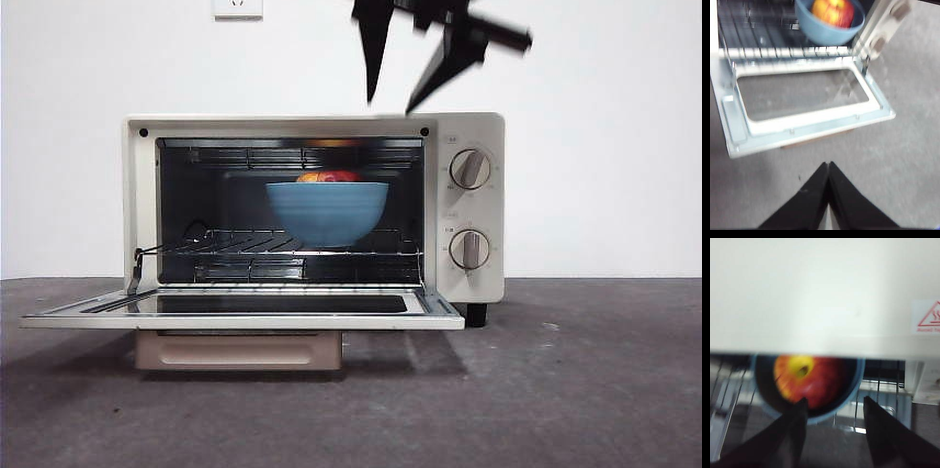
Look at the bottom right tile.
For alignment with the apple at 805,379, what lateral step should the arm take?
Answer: Left: 2.9 centimetres.
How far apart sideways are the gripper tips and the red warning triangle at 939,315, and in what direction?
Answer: Right: 5.4 centimetres.
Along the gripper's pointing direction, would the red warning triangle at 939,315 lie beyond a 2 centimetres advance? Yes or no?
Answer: No.
